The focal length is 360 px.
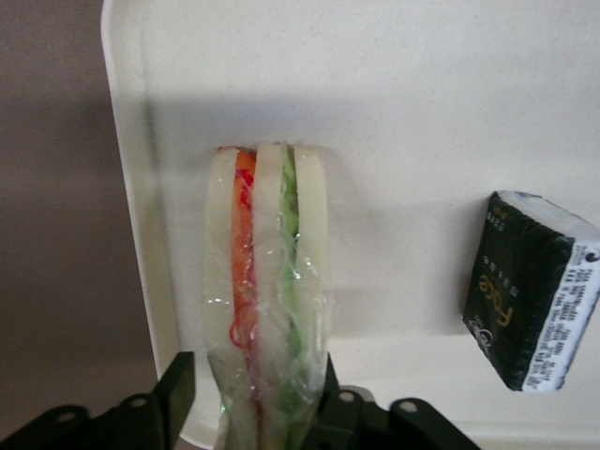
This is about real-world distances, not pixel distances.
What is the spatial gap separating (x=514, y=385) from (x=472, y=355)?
0.211 feet

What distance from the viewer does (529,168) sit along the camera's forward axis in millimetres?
170

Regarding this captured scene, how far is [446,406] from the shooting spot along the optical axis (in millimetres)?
230

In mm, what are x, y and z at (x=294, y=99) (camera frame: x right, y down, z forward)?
(-3, -58, 161)

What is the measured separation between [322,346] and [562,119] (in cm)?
14.6

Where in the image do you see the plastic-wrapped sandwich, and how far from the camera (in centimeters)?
(266, 280), 12.6 centimeters

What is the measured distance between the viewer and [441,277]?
0.194 meters

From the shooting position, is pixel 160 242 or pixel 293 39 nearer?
pixel 293 39

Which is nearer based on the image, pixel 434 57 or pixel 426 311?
pixel 434 57

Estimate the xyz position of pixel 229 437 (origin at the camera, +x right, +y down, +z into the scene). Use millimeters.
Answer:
(-26, 74, 129)

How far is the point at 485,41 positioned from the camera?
0.151 metres

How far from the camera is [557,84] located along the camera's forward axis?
0.157 m

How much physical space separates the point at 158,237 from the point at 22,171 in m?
0.073

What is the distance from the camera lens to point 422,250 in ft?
0.616

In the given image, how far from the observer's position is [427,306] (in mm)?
201

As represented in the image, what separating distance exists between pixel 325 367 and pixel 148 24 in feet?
0.507

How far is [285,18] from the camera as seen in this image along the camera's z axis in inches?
5.88

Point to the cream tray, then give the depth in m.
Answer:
[394, 112], 0.162 m

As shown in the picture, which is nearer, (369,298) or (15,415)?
(369,298)
